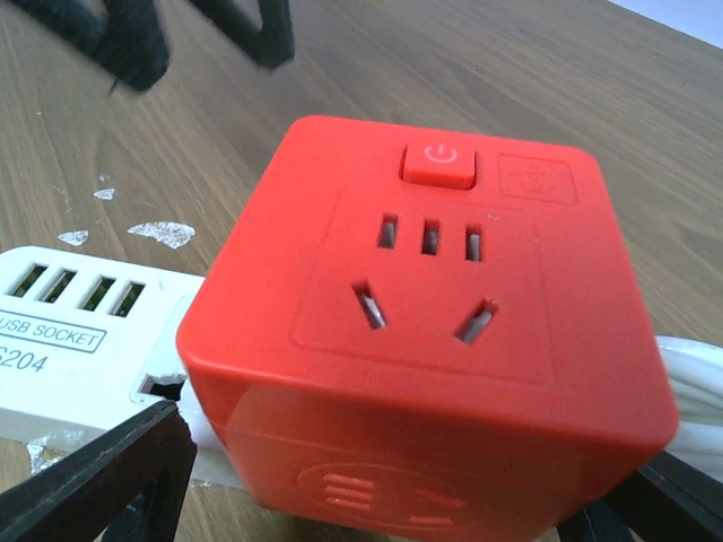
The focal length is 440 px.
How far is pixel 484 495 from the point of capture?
6.6 cm

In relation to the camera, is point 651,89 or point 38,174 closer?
point 38,174

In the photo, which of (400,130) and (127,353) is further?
(127,353)

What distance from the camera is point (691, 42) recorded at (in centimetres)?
35.0

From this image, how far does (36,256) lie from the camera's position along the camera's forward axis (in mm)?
134

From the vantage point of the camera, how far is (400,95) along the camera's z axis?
267 mm

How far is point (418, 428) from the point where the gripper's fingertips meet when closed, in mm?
46

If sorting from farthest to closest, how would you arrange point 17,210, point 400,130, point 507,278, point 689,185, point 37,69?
point 37,69
point 689,185
point 17,210
point 400,130
point 507,278

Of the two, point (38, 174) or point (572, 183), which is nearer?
point (572, 183)

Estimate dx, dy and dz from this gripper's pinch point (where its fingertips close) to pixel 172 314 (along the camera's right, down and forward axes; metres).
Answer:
(-0.054, -0.021, 0.029)

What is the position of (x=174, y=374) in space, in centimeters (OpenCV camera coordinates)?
(-5.0, 2.7, 11.7)

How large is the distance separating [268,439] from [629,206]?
0.217 meters

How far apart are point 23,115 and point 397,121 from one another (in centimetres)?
20.0

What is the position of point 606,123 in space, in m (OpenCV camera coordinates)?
(0.146, -0.090, 0.263)

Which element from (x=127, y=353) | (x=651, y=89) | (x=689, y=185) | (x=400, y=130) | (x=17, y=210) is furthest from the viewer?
(x=651, y=89)

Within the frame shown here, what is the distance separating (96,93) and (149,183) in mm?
93

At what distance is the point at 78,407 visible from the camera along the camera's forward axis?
10.6cm

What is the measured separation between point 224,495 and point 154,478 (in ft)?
0.168

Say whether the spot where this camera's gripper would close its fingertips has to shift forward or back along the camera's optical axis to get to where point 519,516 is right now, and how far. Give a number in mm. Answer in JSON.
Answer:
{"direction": "back", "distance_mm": 24}

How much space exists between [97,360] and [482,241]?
0.103 metres

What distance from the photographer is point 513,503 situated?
2.63 inches

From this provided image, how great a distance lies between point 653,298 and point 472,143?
144 mm

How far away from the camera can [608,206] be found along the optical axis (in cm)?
7.2

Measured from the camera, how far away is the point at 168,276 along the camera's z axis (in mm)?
133

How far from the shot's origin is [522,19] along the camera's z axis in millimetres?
358

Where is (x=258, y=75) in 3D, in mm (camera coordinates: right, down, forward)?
(-65, -123, 272)

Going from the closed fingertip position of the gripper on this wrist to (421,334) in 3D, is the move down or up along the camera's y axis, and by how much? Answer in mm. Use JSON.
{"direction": "up", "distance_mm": 25}
